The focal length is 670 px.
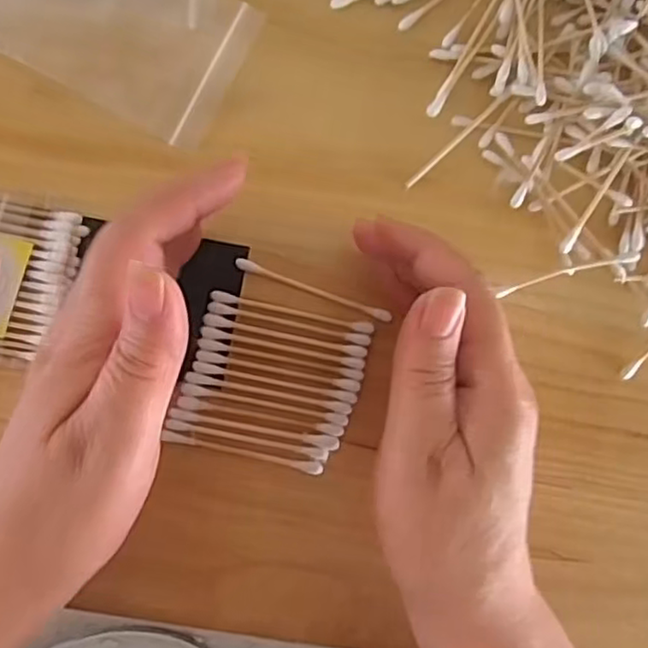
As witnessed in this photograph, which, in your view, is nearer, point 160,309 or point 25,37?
point 160,309

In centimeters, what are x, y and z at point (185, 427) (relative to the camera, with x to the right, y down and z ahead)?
(-5.8, 4.3, 28.0)

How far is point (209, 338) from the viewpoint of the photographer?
0.925ft

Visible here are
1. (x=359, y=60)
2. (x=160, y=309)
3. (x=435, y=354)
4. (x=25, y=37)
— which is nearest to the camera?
(x=160, y=309)

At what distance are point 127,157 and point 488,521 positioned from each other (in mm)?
199

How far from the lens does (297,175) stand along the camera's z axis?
0.285 m

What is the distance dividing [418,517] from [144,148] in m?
0.182

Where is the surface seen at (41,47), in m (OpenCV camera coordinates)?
(-0.116, -0.113, 0.267)

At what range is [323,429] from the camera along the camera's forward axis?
0.957 ft

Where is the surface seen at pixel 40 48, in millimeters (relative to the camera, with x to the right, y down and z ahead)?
(-116, -113, 267)

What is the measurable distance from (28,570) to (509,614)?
155 mm

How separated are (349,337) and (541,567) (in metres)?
0.139

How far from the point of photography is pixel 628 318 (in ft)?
1.047

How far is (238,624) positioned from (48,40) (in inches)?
10.05

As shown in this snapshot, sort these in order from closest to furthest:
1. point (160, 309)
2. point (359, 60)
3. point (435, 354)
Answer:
point (160, 309)
point (435, 354)
point (359, 60)

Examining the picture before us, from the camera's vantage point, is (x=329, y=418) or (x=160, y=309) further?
(x=329, y=418)

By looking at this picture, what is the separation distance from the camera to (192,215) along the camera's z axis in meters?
0.220

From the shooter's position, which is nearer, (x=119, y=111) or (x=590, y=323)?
(x=119, y=111)

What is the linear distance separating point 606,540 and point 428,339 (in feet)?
0.549

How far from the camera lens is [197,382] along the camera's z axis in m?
0.281

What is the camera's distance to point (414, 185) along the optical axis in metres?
0.299

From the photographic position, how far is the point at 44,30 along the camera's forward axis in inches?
10.54

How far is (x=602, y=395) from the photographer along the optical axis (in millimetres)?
317
